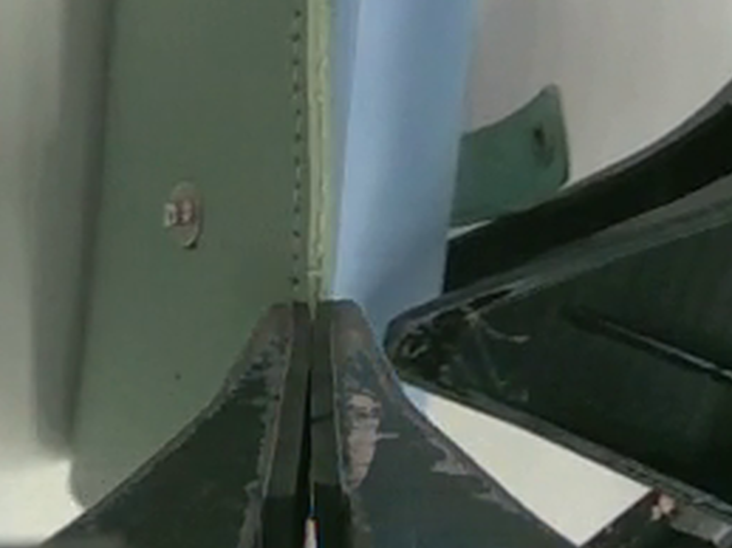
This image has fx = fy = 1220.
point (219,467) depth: 4 inches.
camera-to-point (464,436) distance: 13 inches.
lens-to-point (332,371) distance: 5 inches.
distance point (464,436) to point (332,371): 8 inches.
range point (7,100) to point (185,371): 2 inches.
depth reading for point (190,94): 7 inches.
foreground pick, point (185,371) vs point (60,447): Point (185,371).
